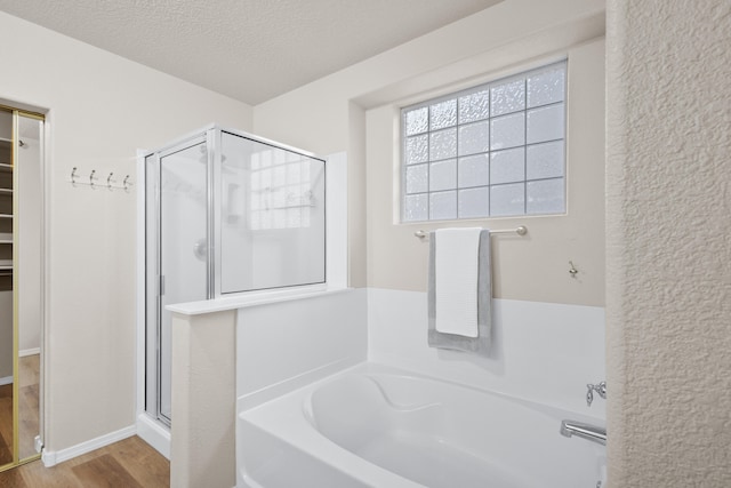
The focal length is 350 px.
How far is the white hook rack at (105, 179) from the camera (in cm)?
216.6
